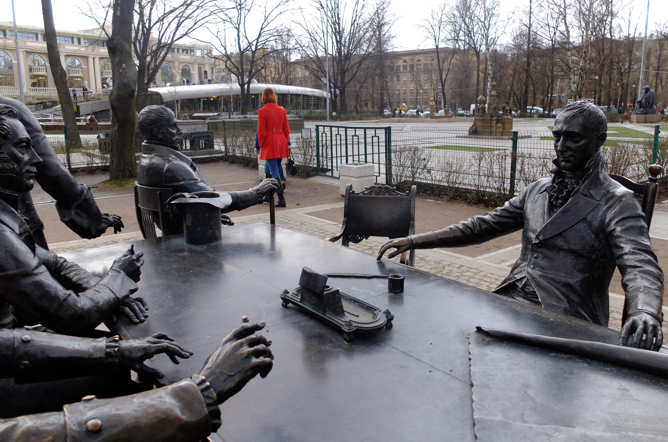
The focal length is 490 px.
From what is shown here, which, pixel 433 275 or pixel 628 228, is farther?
pixel 433 275

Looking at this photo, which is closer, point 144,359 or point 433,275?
point 144,359

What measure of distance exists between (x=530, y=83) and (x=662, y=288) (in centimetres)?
5609

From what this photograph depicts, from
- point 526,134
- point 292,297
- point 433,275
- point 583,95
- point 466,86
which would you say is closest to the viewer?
point 292,297

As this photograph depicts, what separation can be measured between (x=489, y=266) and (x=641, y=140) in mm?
6037

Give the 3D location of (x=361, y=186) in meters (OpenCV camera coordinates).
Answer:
(0.58, -0.74, 10.43)

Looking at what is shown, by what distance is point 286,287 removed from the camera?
8.38ft

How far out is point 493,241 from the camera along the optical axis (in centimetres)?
675

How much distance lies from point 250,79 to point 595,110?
34.5 metres

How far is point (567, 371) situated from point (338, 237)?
2.54 metres

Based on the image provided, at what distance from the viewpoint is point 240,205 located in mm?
3820

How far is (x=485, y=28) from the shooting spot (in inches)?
1764

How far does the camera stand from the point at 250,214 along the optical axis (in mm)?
8820

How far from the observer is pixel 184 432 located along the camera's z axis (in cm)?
119

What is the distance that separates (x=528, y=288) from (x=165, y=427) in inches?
80.5

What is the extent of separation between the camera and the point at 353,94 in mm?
73562

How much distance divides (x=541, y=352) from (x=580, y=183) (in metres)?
1.11

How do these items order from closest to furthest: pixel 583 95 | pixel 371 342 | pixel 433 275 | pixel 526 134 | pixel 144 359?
1. pixel 144 359
2. pixel 371 342
3. pixel 433 275
4. pixel 526 134
5. pixel 583 95

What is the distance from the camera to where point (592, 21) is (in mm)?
26469

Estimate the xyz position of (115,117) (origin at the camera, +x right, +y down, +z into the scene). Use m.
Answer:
(-5.15, -2.43, 11.59)

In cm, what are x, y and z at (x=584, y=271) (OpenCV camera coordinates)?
(124, 25, 243)

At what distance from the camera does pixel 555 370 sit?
1.62 metres

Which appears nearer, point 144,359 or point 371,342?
point 144,359
